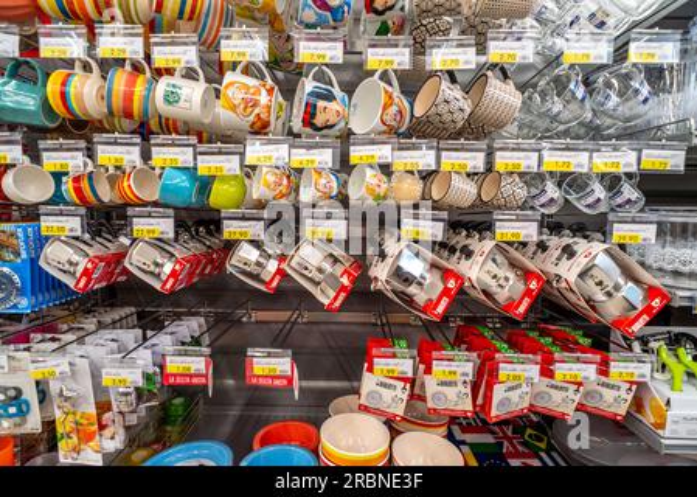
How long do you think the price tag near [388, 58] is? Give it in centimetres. 7.1 cm
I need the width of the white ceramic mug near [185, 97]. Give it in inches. 3.4 in
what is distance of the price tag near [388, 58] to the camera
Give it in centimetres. 67.4 cm
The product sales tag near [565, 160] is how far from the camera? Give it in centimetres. 69.6 cm
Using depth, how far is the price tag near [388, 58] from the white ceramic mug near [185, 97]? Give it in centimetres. 32.4 cm
